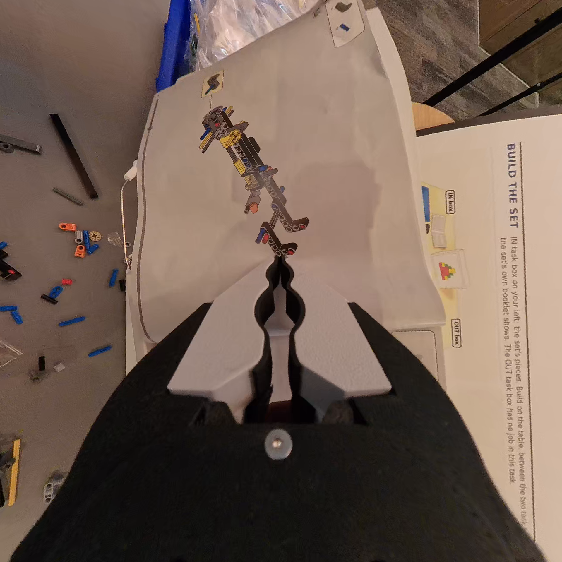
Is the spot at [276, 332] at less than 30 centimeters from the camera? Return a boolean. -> True
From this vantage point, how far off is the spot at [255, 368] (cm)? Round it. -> 7 centimeters
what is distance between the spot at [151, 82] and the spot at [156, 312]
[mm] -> 369 millimeters
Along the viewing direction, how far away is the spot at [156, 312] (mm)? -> 165 millimeters
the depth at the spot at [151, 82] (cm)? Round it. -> 34 centimeters
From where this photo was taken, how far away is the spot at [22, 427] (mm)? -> 275 millimeters
